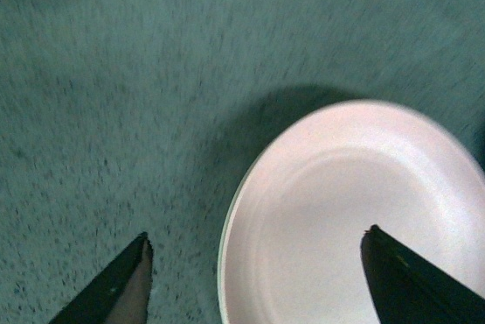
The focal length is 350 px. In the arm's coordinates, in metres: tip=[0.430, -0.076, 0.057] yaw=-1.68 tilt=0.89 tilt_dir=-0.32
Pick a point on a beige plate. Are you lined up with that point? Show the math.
Beige plate: at (357, 165)
Where the gripper would land if lowered vertically: (176, 268)
Offset right in the picture: about 0.136 m
Offset up in the picture: about 0.081 m
Picture right, in the arm's axes = (cos(yaw), sin(yaw)) = (cos(-1.68), sin(-1.68)) = (-0.109, -0.994)
Picture up, in the arm's axes = (-sin(yaw), cos(yaw)) = (0.994, -0.109)
Move = offset right * picture right + offset up * picture up = 0.136 * (-0.109, -0.994) + 0.081 * (0.994, -0.109) = (0.066, -0.144) m
Goal = tip + move = (0.430, -0.076) + (0.066, -0.144) = (0.496, -0.220) m
Length of the move = sqrt(0.066^2 + (-0.144)^2) = 0.158 m
Lined up (within 0.02 m)? 0.158 >= 0.02, so no
